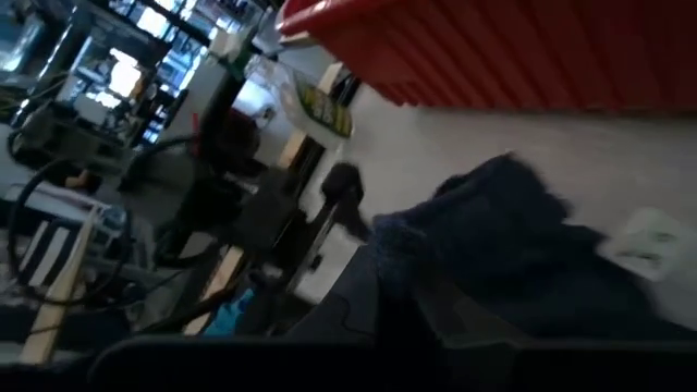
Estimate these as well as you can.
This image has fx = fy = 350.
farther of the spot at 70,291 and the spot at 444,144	the spot at 70,291
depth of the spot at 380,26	350 mm
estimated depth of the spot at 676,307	262 mm
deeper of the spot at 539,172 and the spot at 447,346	the spot at 539,172
